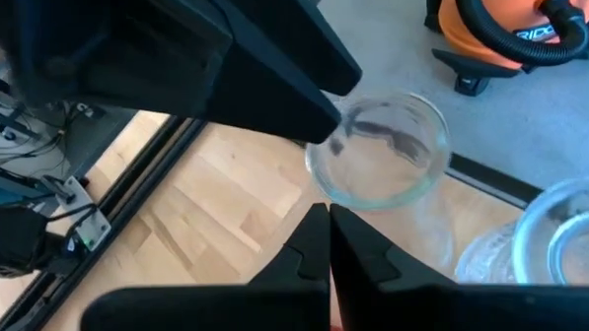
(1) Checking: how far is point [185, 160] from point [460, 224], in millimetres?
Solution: Best guess: 455 millimetres.
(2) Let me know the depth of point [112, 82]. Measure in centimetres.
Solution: 8.8 centimetres.
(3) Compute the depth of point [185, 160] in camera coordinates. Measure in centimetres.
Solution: 55.4 centimetres, roughly.
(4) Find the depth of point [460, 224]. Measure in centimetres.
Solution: I'd estimate 21.5 centimetres.
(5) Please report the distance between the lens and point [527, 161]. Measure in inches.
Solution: I'd estimate 43.2 inches.
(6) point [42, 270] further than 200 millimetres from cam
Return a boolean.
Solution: true
